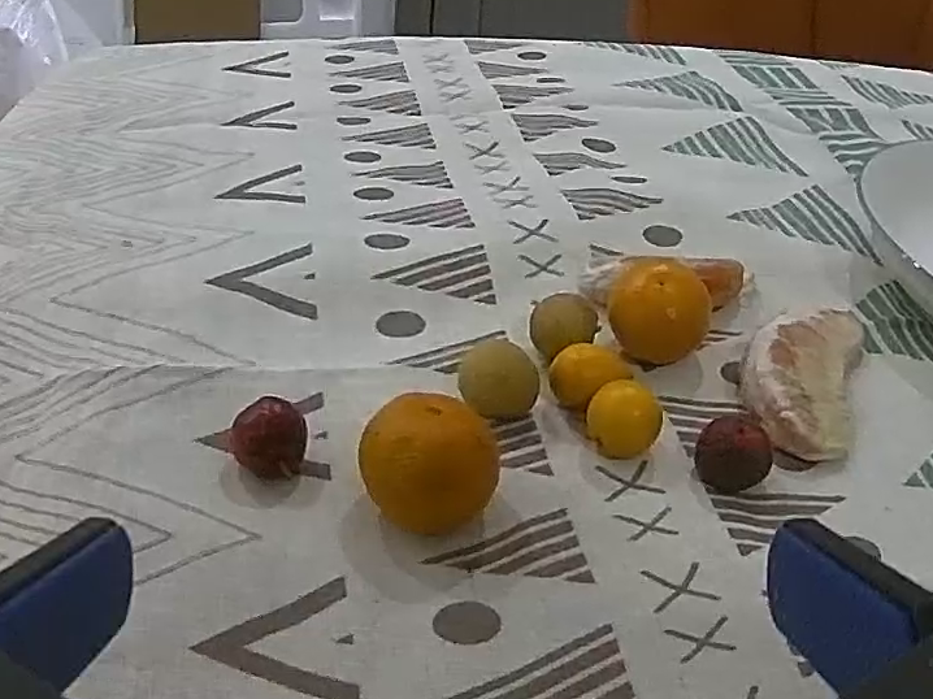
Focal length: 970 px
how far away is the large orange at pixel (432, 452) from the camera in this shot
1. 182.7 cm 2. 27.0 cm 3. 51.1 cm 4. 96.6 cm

2

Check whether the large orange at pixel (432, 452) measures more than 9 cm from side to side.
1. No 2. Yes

1

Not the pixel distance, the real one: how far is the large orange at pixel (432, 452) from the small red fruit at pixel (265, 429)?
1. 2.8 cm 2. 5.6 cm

2

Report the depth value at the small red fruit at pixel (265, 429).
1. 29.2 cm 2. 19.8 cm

1

